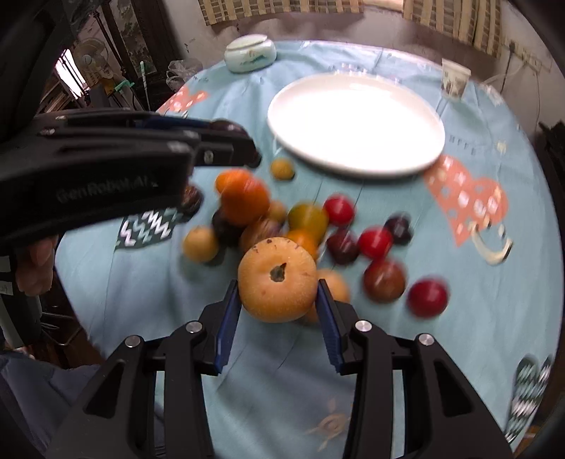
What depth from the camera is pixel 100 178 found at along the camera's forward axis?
0.034 meters

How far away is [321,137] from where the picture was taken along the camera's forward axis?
0.866ft

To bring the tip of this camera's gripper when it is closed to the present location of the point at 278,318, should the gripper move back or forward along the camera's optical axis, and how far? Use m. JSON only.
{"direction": "back", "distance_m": 0.030}

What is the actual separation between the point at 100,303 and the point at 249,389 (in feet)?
0.746

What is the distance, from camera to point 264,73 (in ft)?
1.330

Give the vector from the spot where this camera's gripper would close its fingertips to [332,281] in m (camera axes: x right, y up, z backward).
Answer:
(0.040, -0.003, -0.033)

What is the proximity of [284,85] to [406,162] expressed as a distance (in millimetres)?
285

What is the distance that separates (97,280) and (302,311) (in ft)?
1.002

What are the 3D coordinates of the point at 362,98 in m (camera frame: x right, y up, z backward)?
(0.139, 0.223, -0.297)

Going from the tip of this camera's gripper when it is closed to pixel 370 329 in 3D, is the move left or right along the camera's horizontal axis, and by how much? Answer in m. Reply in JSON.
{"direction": "right", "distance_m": 0.033}

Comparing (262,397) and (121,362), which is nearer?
(121,362)

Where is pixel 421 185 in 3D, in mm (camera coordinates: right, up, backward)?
(166, 54, -213)

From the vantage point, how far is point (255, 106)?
0.334 metres

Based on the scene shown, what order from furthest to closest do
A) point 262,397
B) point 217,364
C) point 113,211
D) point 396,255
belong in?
point 396,255 > point 262,397 > point 217,364 > point 113,211

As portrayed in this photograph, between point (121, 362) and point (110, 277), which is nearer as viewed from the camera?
point (121, 362)

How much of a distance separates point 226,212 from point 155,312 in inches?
5.38

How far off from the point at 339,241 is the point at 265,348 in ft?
0.373

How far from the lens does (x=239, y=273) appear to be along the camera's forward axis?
0.361 feet

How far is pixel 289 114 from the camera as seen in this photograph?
0.956 feet

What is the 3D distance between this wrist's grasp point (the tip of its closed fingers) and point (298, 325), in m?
0.064

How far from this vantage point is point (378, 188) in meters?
0.220

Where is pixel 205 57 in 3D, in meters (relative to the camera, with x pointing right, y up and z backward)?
(-0.520, 1.208, -1.089)

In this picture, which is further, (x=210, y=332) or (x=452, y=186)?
(x=452, y=186)

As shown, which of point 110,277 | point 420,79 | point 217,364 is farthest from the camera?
point 420,79

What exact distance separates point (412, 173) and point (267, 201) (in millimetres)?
178

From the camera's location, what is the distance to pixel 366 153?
24.1cm

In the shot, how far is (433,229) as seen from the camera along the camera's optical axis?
0.189 meters
